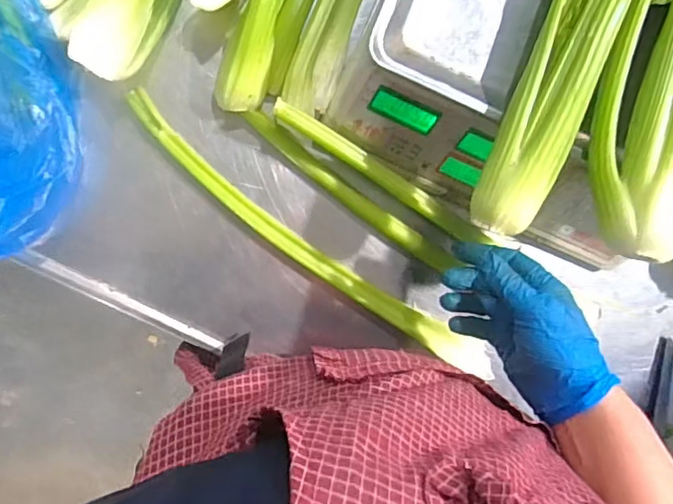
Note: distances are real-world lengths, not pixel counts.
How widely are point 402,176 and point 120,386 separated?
3.419ft

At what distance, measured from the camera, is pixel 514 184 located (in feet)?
1.397

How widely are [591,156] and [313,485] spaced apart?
0.350m

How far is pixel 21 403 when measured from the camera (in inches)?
52.97

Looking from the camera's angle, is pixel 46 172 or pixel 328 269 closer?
pixel 46 172

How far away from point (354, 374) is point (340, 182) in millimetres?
208

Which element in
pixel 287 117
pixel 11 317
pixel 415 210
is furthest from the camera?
pixel 11 317

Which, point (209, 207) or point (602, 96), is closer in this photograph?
point (602, 96)

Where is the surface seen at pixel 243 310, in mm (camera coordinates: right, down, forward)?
(-90, 57, 558)

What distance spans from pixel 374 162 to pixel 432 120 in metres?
0.069

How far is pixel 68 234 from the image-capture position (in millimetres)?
531

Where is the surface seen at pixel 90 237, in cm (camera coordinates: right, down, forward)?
(-23.1, -1.3, 53.3)

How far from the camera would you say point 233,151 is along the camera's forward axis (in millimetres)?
532

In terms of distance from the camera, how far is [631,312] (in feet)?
2.111

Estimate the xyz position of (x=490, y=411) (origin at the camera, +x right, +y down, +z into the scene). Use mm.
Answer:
(105, 109, 401)

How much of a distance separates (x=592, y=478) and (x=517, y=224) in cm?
18.1

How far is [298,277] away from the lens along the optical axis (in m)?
0.556

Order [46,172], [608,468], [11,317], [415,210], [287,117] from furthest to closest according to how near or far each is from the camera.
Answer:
[11,317] > [415,210] > [287,117] > [46,172] > [608,468]

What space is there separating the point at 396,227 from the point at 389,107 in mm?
120

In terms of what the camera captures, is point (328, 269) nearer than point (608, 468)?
No

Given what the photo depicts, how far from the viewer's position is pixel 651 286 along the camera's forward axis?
0.638 metres

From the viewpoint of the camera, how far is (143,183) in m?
0.521

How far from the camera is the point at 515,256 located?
18.84 inches
